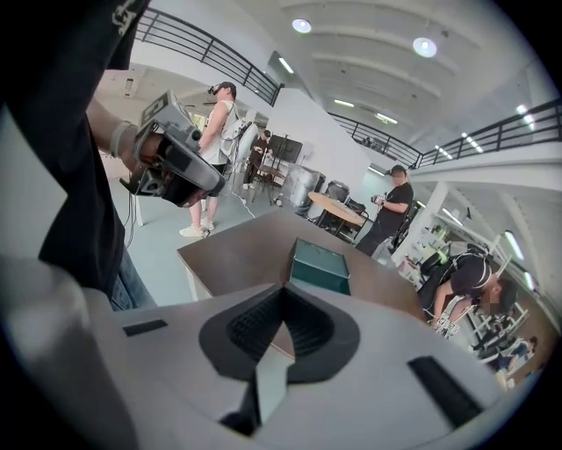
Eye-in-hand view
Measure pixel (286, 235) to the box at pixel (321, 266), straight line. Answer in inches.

11.1 in

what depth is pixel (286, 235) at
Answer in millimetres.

725 mm

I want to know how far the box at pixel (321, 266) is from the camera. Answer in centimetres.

49.6 cm

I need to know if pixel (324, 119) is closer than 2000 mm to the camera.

No

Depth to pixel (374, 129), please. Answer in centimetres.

418.7 cm

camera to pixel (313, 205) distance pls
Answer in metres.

2.941 m

